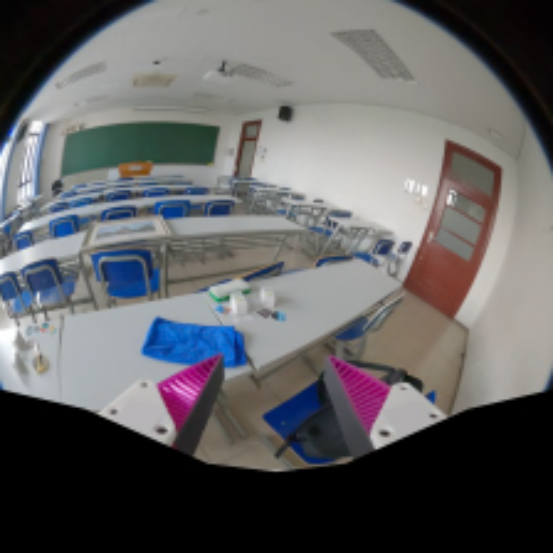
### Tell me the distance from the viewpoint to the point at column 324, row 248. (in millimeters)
3310 mm.

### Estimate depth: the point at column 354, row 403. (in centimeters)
9.0 cm.

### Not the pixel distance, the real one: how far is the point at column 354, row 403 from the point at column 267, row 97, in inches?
225.5 in.

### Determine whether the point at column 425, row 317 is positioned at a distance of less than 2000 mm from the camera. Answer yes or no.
No.

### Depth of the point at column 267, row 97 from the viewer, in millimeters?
3827 mm.

